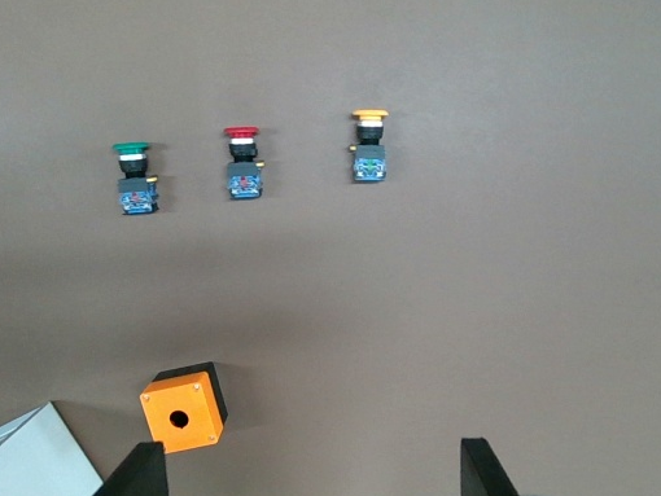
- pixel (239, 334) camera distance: 61.8 cm.
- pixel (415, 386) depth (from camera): 63.1 cm.
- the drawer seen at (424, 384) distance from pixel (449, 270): Can't see any drawer.
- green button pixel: (135, 176)
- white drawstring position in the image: Can't see any white drawstring.
